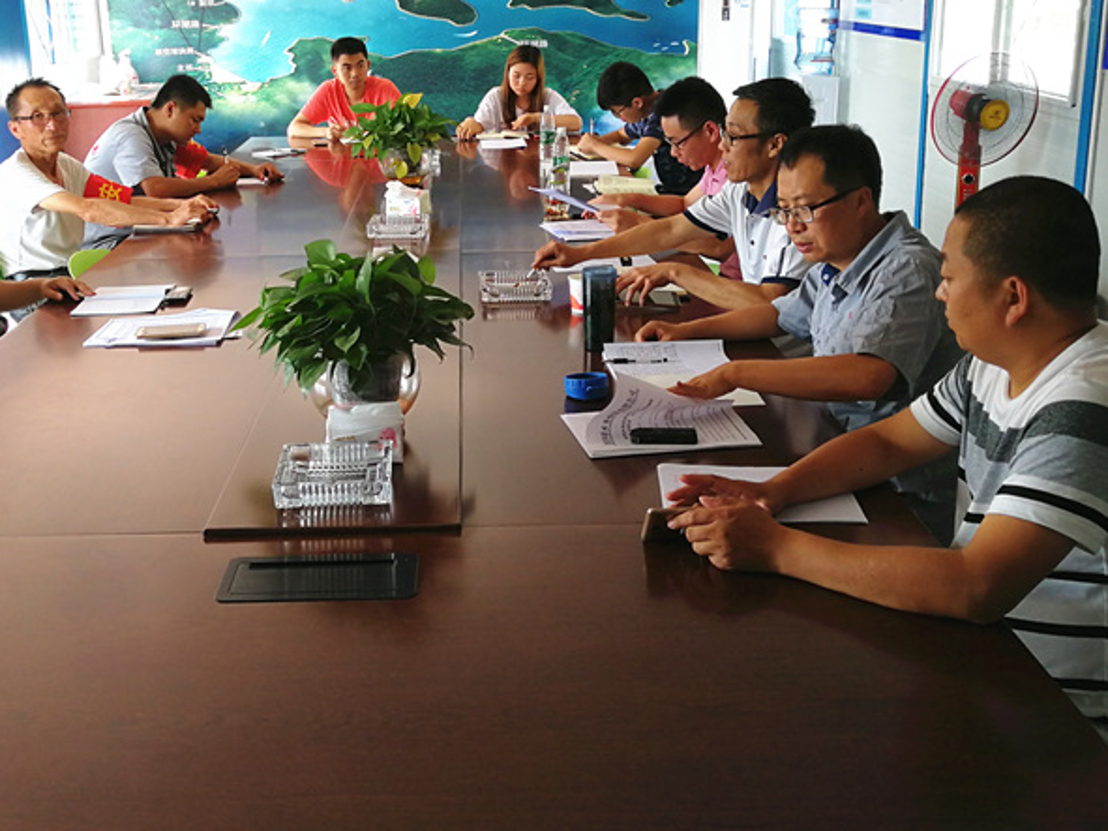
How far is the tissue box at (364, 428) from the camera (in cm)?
203.3
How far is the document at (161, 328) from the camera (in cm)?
285.1
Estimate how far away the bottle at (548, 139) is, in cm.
470.0
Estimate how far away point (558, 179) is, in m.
4.518
